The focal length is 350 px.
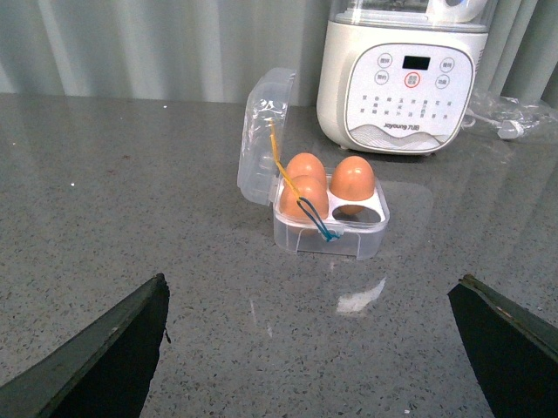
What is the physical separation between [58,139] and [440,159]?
0.566m

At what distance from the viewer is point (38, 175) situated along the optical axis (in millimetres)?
414

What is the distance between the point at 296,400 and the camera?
19.7cm

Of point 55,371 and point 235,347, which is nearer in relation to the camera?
point 55,371

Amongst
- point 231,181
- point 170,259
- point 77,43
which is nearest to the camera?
point 170,259

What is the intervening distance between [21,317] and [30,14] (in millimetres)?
663

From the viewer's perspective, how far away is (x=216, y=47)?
66.4 centimetres

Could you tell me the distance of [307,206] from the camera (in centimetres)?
28.2

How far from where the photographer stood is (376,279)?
0.284 metres

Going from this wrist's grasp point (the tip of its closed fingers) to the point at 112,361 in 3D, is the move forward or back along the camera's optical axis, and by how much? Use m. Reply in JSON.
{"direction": "back", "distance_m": 0.030}

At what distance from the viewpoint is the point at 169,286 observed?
26.7 cm

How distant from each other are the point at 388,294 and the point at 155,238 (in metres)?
0.208

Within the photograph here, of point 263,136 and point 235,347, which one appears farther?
point 263,136

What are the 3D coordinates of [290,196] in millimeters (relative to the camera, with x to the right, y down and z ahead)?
(10, -15, 292)

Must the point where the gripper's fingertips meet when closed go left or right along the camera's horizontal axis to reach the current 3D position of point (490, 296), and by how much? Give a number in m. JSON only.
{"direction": "right", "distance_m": 0.045}

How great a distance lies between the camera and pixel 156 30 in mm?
657

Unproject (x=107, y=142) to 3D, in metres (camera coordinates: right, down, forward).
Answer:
(-0.253, -0.107, 0.512)

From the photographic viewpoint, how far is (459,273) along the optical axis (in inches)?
11.70

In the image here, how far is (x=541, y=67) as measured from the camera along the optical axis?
64.9 centimetres

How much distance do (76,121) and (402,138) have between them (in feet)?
1.727

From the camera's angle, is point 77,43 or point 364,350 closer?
point 364,350

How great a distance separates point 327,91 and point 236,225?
0.255 metres

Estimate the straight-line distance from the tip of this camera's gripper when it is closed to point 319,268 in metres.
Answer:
0.194

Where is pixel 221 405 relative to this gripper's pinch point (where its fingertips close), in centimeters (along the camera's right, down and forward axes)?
(-4.0, 8.5, 9.0)

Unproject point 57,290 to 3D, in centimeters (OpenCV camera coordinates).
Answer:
(-16.5, 5.7, 25.8)

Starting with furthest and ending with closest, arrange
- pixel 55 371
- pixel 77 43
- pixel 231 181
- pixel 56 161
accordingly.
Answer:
1. pixel 77 43
2. pixel 56 161
3. pixel 231 181
4. pixel 55 371

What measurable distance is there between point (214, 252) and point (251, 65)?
51.4 cm
